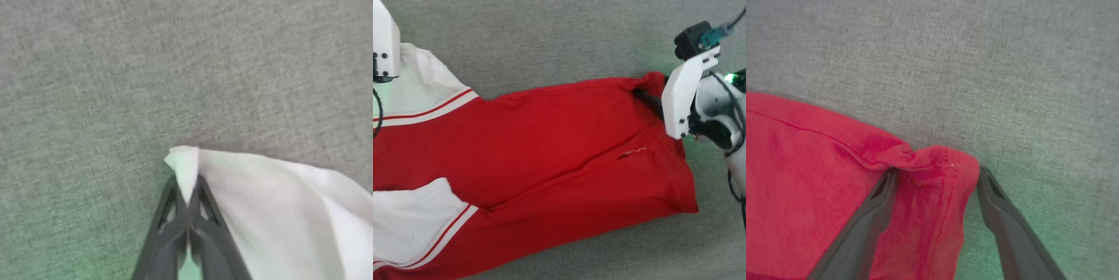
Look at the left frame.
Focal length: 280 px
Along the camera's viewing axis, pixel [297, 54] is 0.094 m out.
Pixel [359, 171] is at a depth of 0.096 m.
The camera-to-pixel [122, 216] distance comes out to 0.095 m.
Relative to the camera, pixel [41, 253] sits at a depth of 0.095 m.
